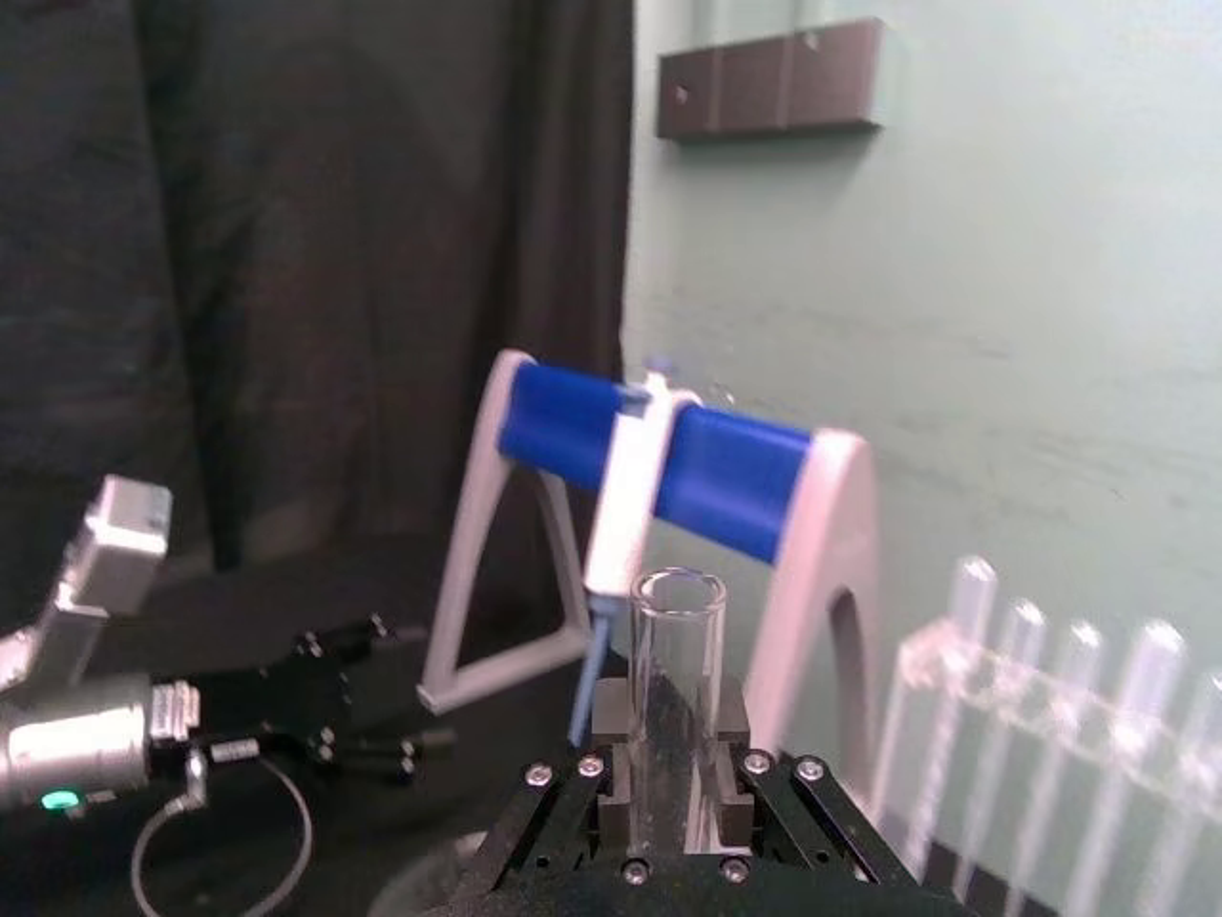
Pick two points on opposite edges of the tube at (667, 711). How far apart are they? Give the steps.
Actual span ≈ 1.6 cm
Edge pixels: (633, 710), (717, 714)
Span in the image = √((717 - 633)² + (714 - 710)²) = 84 px
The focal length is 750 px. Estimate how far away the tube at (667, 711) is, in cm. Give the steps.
Distance from the camera = focal length × actual span / span in the image = 750 × 1.6 / 84 = 14.3 cm
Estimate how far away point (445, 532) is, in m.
0.930
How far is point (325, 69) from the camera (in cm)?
72.7
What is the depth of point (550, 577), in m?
1.027
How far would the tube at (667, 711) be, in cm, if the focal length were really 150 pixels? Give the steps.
Distance from the camera = focal length × actual span / span in the image = 150 × 1.6 / 84 = 2.9 cm
